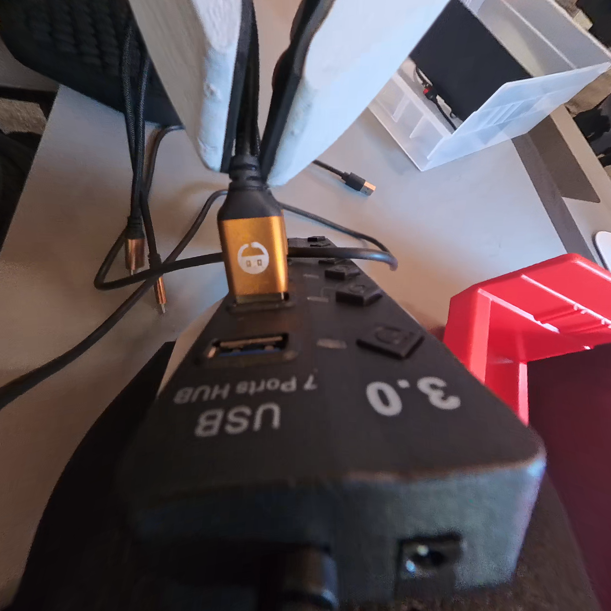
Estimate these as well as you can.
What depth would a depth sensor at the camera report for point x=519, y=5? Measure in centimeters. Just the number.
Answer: 36
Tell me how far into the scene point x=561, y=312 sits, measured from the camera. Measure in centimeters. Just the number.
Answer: 18
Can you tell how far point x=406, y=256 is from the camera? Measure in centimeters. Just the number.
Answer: 26
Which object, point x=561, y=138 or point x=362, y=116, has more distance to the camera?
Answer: point x=561, y=138
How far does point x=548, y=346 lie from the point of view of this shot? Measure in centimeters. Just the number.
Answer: 21
